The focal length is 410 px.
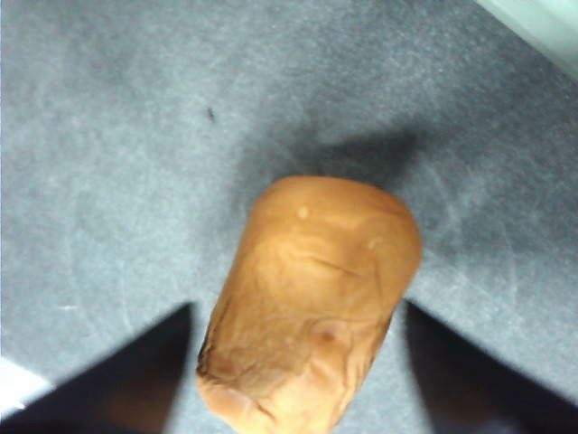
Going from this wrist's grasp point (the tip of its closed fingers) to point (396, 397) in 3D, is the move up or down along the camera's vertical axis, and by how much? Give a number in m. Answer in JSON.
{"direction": "down", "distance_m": 0.043}

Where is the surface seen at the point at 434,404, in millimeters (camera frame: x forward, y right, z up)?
(93, 31, -43)

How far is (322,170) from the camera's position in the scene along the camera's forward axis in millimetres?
135

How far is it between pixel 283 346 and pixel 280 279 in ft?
0.056

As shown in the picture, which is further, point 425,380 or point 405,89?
point 405,89

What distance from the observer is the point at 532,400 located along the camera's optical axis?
0.232 feet

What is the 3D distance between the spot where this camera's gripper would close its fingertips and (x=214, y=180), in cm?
5.4

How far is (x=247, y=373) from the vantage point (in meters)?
0.104

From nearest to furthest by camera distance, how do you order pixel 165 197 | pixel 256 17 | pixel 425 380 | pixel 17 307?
1. pixel 425 380
2. pixel 256 17
3. pixel 165 197
4. pixel 17 307

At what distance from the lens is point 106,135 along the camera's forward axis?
139 mm

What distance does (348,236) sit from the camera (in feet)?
0.311

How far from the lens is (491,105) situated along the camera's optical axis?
0.402ft

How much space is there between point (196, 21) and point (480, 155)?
9.6 cm

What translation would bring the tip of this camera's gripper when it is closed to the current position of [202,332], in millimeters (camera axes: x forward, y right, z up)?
(35, -37, -16)

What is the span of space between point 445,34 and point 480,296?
87 millimetres

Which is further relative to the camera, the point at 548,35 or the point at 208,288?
the point at 208,288

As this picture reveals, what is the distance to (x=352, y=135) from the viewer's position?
130 mm

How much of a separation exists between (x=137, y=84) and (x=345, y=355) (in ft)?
0.342

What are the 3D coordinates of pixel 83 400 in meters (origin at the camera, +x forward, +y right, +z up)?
(0.072, -0.038, -0.033)

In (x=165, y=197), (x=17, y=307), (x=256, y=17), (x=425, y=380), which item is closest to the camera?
(x=425, y=380)

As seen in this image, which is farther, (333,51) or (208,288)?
(208,288)

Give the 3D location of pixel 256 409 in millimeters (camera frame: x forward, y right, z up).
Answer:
(109, -11, -51)

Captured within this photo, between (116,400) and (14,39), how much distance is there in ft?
0.399

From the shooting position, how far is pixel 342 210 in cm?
9.7

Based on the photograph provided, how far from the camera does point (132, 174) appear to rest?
143 mm

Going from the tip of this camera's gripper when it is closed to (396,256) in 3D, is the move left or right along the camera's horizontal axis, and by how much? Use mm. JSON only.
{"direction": "right", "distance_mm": 23}
